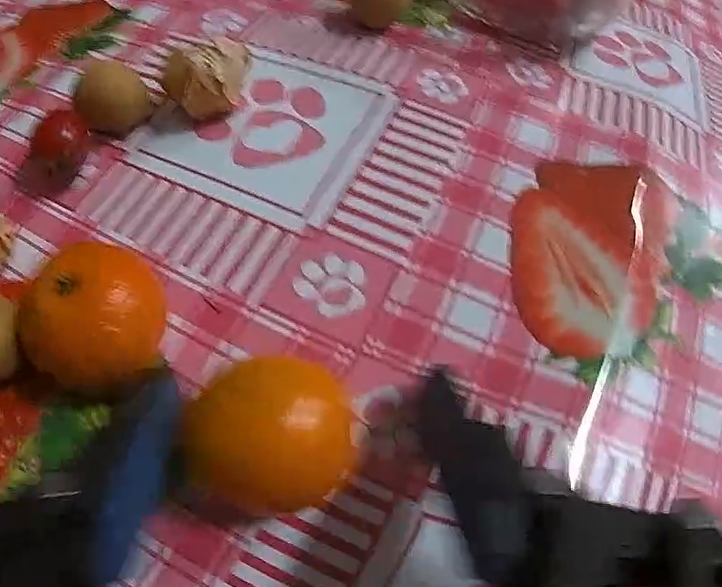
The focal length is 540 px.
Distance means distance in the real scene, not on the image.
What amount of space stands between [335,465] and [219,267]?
0.228 feet

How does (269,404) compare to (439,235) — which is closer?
(269,404)

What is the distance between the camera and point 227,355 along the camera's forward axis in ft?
0.437

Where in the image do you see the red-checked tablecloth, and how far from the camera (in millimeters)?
(484, 209), 161 millimeters

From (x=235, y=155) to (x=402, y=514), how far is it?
4.67 inches

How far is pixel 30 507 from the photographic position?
0.223 feet

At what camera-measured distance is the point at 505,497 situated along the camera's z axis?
0.258 feet

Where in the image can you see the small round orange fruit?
(268, 431)

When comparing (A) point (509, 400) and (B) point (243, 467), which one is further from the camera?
(A) point (509, 400)

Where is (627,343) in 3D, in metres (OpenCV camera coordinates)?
(0.077, 0.016, 0.142)

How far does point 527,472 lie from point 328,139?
0.125m

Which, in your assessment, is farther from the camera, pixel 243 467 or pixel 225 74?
pixel 225 74

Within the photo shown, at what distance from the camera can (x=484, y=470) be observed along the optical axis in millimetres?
85

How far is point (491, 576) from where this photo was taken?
7.1 cm

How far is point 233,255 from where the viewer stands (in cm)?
14.8

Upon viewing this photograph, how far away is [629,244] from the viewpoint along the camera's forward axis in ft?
0.520

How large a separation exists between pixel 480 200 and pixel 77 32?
0.192 meters

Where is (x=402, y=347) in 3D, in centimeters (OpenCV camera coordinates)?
(1.1, 1.4, 13.8)

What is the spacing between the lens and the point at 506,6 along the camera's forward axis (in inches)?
7.62
